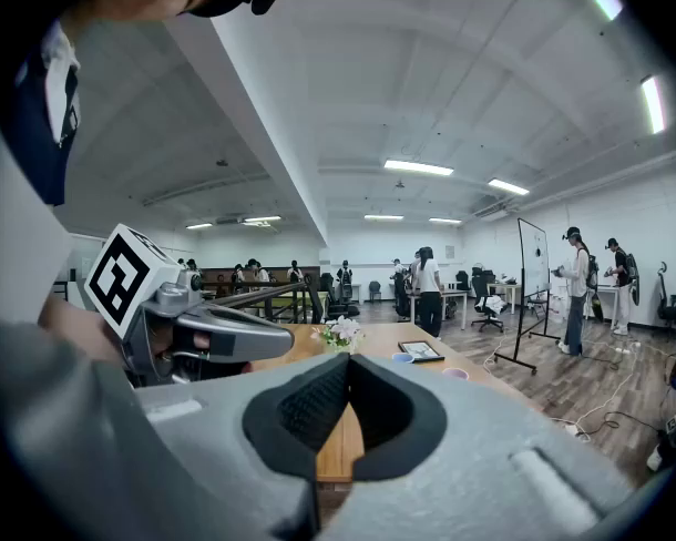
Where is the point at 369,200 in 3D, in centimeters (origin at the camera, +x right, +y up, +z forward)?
(98.0, 222.4, 497.1)

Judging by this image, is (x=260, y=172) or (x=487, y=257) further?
(x=487, y=257)

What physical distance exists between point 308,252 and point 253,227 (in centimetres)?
230.0

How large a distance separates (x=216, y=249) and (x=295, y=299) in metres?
5.136

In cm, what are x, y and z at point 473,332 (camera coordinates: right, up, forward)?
(253.1, -116.7, 247.8)

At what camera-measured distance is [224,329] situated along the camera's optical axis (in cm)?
12.0

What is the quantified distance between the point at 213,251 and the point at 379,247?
247.05 inches

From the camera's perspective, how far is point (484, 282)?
109.18 inches

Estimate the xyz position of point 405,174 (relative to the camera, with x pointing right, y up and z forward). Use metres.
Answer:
(1.550, 2.260, 3.426)

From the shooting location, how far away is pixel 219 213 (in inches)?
201.03

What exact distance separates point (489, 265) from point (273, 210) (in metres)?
7.569

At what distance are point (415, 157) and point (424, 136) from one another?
63.1cm

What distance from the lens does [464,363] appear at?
521mm

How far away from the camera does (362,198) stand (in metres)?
4.890

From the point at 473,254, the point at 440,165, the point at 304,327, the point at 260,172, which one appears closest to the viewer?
the point at 304,327

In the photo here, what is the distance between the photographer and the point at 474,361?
5.144 ft

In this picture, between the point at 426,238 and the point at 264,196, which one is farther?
the point at 426,238

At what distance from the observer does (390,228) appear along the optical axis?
19.202ft

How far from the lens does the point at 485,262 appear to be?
4585 mm

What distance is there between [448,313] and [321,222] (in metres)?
4.038

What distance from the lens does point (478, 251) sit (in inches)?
195.38

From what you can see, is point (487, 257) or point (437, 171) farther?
point (487, 257)

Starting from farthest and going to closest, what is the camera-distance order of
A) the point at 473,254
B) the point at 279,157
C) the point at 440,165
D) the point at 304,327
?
the point at 473,254 → the point at 440,165 → the point at 279,157 → the point at 304,327
